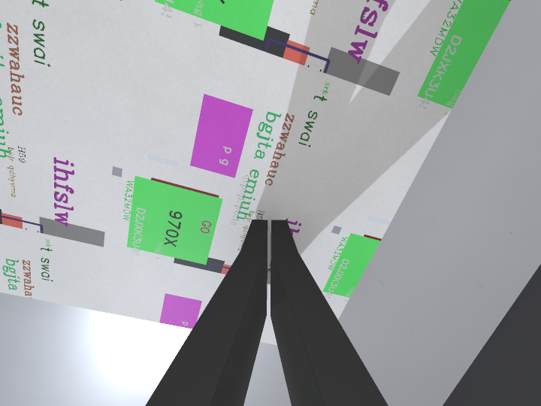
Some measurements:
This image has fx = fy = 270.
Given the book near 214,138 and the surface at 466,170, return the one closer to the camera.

The book near 214,138, I think.

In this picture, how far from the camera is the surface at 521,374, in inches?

Looks like 15.3 in.

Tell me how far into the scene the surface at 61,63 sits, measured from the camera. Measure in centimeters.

Somewhere near 6.7 cm.

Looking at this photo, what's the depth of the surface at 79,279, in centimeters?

I'd say 9.3 cm.

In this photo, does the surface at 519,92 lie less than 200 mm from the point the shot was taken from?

Yes

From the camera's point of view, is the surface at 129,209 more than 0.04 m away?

Yes

